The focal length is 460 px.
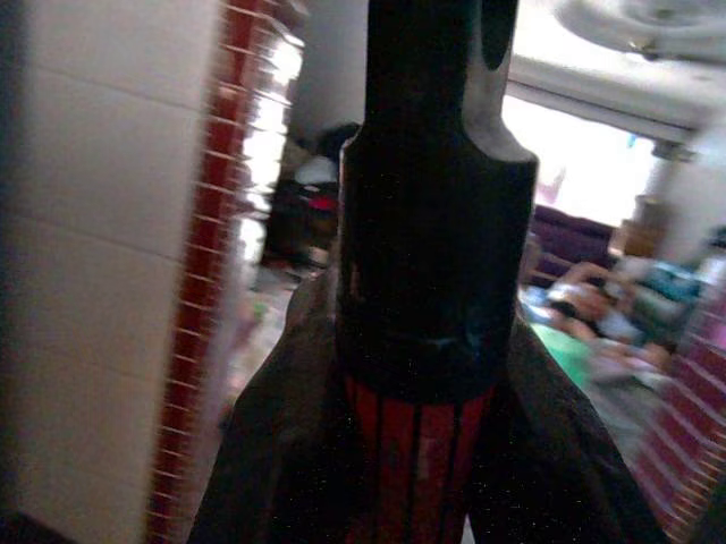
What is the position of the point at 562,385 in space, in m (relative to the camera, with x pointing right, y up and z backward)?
(0.026, -0.015, -0.062)

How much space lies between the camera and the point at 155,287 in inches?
29.53

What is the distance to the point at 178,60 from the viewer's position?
644 millimetres

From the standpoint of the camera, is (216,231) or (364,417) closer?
(364,417)

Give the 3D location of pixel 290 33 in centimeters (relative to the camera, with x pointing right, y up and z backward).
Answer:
(-11.9, 37.4, -72.9)

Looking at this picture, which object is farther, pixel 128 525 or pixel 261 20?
pixel 128 525

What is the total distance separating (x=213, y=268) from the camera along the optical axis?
0.719 m

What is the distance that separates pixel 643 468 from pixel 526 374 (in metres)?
1.074

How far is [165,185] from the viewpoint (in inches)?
27.47

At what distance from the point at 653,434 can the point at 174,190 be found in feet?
3.248

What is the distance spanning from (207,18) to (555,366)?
0.702m

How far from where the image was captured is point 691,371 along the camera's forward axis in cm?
87.2

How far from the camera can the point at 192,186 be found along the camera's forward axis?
68.8cm

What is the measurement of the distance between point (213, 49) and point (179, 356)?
18.85 inches

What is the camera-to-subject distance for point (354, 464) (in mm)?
62

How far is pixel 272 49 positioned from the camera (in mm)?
678

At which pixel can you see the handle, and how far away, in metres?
(421,464), 0.061 metres

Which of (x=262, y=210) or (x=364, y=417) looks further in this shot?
(x=262, y=210)
